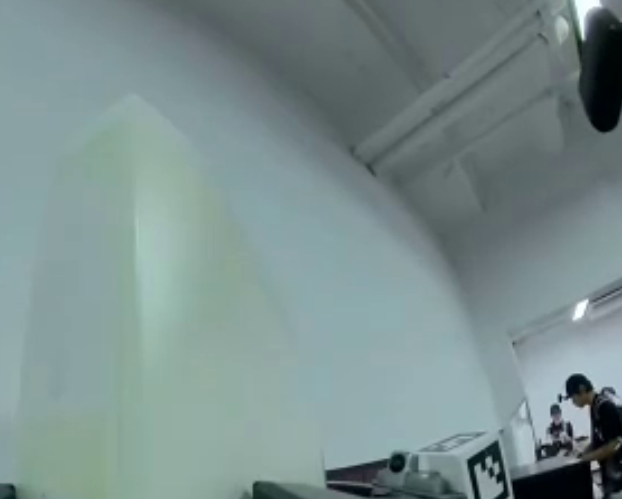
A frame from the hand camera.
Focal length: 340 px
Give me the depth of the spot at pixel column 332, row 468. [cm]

49.3 centimeters.

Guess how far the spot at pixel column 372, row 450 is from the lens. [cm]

It's roughly 63.5 centimeters from the lens.

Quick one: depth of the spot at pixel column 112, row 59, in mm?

I'd say 591 millimeters.

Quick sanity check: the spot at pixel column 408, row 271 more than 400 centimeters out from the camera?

No.

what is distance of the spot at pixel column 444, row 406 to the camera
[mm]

Close to 1191 millimeters.

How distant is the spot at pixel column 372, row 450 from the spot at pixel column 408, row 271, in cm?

The distance is about 97.4 centimeters.

